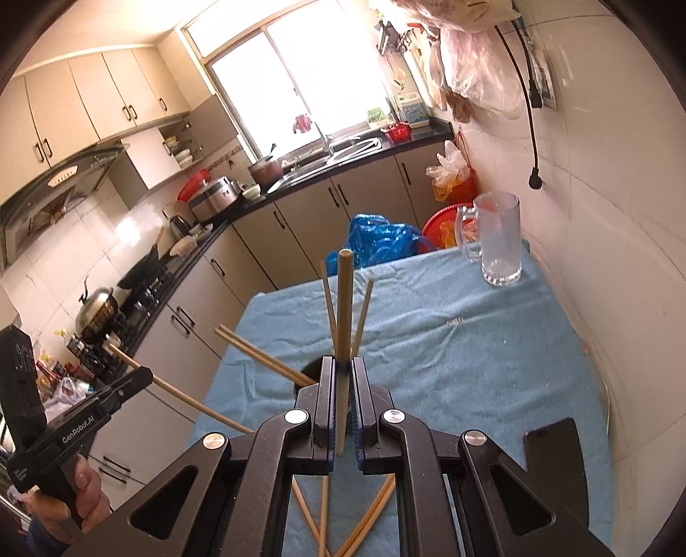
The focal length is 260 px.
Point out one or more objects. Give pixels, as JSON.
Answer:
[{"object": "glass mug", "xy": [497, 241]}, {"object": "black phone", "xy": [552, 453]}]

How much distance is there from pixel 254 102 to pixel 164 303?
1.619 meters

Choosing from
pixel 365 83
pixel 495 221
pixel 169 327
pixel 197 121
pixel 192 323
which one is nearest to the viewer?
pixel 495 221

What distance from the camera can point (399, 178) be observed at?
1289 mm

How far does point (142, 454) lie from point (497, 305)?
4.160ft

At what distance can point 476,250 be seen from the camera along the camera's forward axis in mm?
507

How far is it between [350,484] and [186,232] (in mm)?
1897

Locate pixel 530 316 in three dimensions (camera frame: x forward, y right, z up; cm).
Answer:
(34.4, 31.0, -3.3)

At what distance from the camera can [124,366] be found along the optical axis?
75.9 centimetres

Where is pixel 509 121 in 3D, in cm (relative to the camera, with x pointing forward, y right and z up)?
(46.5, 44.7, 45.6)

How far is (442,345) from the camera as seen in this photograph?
15.27 inches

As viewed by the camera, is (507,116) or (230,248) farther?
(230,248)

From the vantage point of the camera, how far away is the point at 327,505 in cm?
26.7

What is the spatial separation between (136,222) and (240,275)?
2.941 ft

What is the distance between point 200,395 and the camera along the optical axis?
109.6 centimetres

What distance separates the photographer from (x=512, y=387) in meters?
0.285

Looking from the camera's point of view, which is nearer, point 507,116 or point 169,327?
point 507,116

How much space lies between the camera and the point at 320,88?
145.2cm
